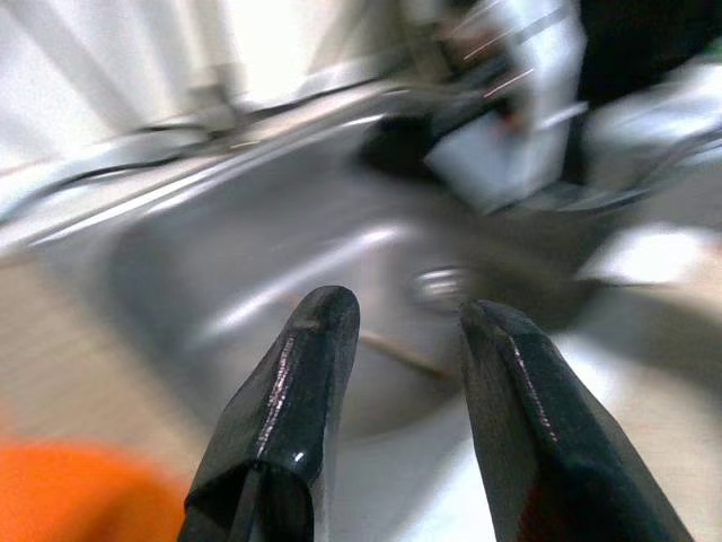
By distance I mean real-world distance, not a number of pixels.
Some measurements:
The vector from the point at (285, 58) to the point at (423, 290) has a length of 0.35 m.
The range from the camera to the point at (423, 290) is 0.58 m.
Checking the point at (396, 286) against the point at (255, 392), the one with less depth is the point at (255, 392).
The direct distance between the point at (408, 97) and the point at (255, 392) works out to 0.60 m.
The distance from the camera to the point at (191, 225) is 0.45 m.
The point at (191, 225) and the point at (396, 286) are 0.26 m apart.
The depth of the point at (504, 518) is 0.07 m.
The camera is separated from the point at (285, 58) by 0.58 m.
